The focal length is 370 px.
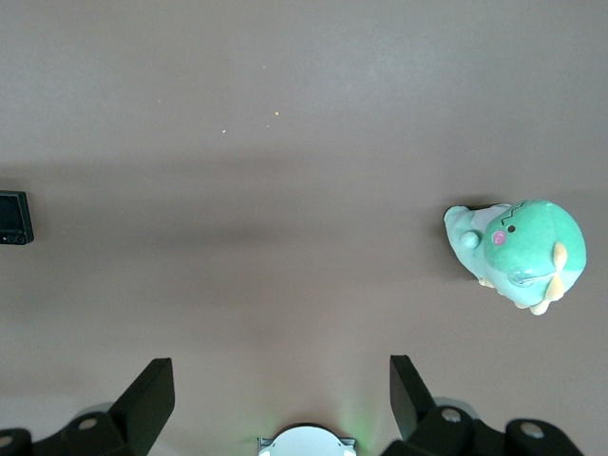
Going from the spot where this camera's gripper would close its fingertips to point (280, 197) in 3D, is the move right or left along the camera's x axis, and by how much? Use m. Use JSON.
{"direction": "left", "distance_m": 0.028}

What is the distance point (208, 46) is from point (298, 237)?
0.299 m

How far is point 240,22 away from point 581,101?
1.568 ft

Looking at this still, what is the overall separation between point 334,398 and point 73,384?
484mm

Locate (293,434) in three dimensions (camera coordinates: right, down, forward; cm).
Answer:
(-2.5, 38.1, 67.8)

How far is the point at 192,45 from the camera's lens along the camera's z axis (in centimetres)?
49.2

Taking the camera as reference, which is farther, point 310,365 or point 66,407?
point 66,407

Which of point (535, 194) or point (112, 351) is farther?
point (112, 351)

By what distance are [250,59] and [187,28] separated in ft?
0.297

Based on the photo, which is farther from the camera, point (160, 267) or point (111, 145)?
point (160, 267)

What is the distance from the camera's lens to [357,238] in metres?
0.574

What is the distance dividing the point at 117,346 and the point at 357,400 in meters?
0.443

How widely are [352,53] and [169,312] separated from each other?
1.627 ft

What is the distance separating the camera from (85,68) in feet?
1.654

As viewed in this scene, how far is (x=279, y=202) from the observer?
0.558 meters

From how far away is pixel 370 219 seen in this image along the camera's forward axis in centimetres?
56.4

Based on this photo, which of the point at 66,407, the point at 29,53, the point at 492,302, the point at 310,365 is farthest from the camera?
the point at 66,407

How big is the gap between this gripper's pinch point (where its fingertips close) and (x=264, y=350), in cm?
50.5

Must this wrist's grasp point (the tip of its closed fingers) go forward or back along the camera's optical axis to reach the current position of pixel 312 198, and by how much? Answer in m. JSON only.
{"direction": "forward", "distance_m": 0.391}

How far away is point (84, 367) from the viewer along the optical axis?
0.663m

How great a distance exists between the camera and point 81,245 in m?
0.587

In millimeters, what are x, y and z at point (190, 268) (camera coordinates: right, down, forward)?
(-188, 63, 596)

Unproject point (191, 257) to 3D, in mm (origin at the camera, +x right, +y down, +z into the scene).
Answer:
(-184, 46, 590)

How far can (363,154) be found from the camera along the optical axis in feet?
1.750

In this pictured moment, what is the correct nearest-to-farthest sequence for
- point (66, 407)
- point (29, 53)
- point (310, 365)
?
1. point (29, 53)
2. point (310, 365)
3. point (66, 407)

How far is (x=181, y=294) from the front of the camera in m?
0.611

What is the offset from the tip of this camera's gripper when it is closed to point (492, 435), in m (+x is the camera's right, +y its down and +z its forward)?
(0.063, -0.002, -0.061)
